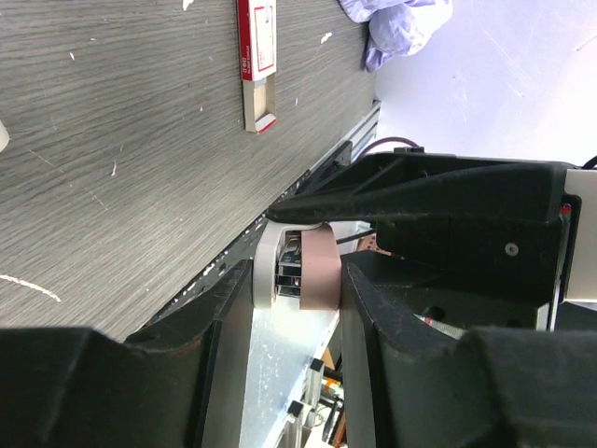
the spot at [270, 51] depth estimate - 28 cm
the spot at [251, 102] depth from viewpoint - 29 cm
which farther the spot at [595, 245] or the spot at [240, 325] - the spot at [595, 245]
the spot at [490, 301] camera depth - 16 cm
